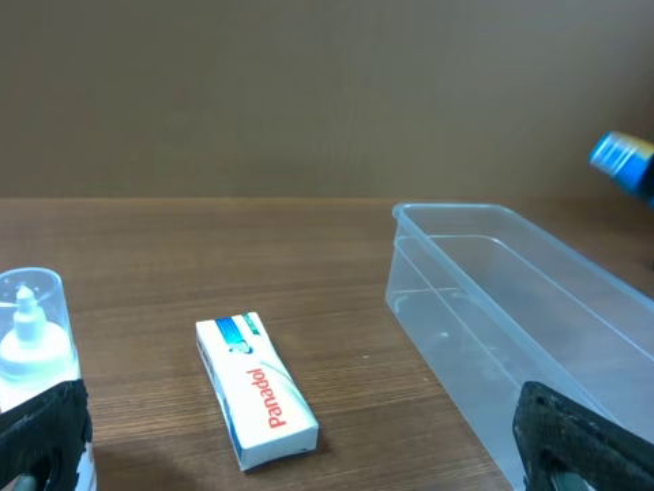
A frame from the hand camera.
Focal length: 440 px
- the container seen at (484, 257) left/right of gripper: right
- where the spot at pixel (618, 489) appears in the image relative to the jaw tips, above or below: below
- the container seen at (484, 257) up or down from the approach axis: down
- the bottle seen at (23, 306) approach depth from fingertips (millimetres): 83
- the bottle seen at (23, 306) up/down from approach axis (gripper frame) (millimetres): 31 down
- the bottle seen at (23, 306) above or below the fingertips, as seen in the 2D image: above
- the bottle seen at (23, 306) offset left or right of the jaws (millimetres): 117 to the left
